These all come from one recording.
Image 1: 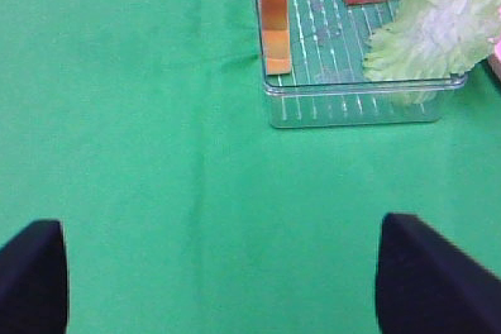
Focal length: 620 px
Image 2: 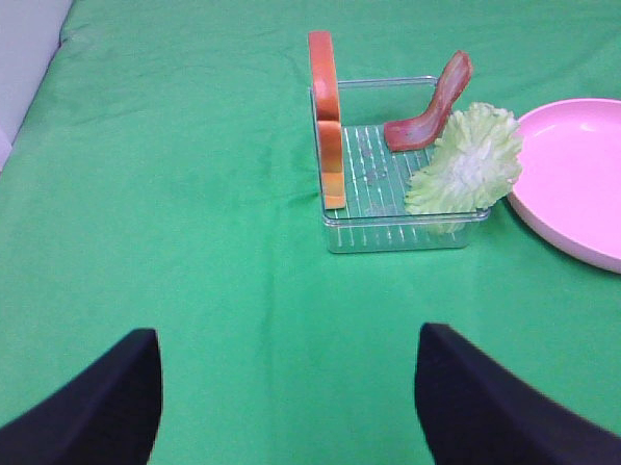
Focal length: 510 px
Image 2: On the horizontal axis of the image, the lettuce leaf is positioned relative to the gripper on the right.
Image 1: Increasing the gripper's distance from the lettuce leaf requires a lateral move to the left.
